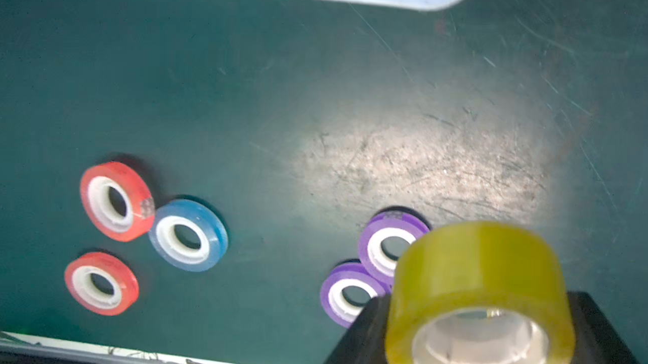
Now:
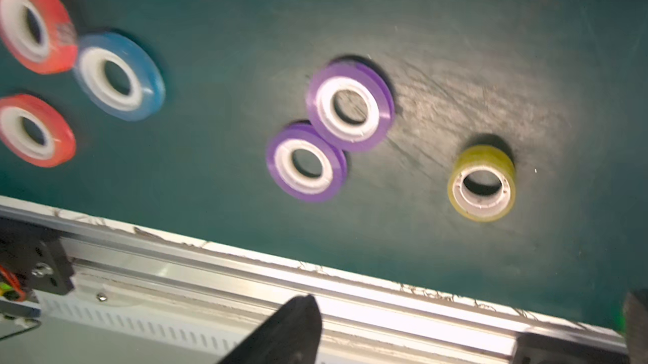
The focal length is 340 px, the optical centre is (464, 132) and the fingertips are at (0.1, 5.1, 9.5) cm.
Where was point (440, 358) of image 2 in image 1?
out of view
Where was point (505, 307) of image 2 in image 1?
out of view
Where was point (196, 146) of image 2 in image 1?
[253, 287]
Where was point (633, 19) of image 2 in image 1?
[634, 168]
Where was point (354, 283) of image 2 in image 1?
out of view
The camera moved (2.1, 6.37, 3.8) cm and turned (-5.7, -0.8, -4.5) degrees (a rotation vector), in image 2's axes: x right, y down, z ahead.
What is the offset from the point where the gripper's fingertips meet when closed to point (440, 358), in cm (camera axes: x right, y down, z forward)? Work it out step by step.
Same point in image 1: out of view, so can't triangulate
Depth ≈ 30.1 cm
Right of the camera ≈ -2.2 cm
Down from the camera ≈ 18.8 cm
Offset = (right, down, depth) - fingertips = (-2.2, 18.8, 30.1) - (0.1, 5.1, 9.5) = (-2.3, 13.7, 20.6) cm
Between the fingers? no
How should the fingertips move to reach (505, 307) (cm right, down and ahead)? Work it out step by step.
Same point in image 1: out of view, so can't triangulate
Depth ≈ 26.9 cm
Right of the camera ≈ 3.3 cm
Down from the camera ≈ 13.0 cm
Offset = (right, down, depth) - fingertips = (3.3, 13.0, 26.9) - (0.1, 5.1, 9.5) = (3.2, 7.9, 17.4) cm
Between the fingers? no
